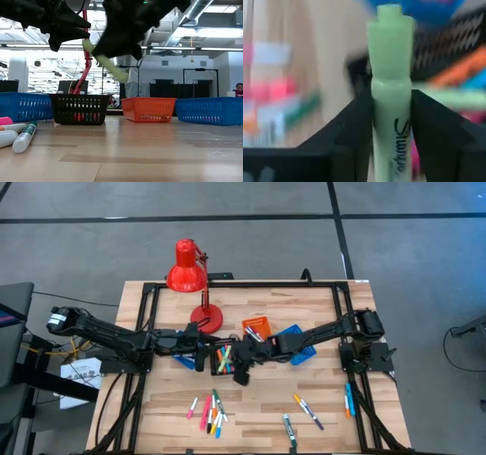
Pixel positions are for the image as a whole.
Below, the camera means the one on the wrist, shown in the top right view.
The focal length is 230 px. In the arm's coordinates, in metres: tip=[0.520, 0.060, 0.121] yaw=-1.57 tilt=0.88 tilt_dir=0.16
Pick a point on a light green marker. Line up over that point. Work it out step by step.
Light green marker: at (390, 63)
Where the gripper would land: (391, 96)
Gap right in the image: about 0.002 m
Gap up in the image: about 0.006 m
Image right, in the arm's axes = (cos(yaw), sin(yaw)) = (cos(-1.57), sin(-1.57)) = (0.001, -1.000)
Image up, in the arm's axes = (-sin(yaw), cos(yaw)) = (1.000, 0.001)
Move = gap right * image right + gap up * image up = 0.002 * (0.001, -1.000) + 0.006 * (1.000, 0.001) = (0.006, -0.002) m
Target = tip + move = (0.520, 0.060) + (0.006, -0.002) = (0.526, 0.058) m
Distance to move = sqrt(0.006^2 + (-0.002)^2) = 0.006 m
Lined up before moving (within 0.02 m)? 0.006 < 0.02, so yes
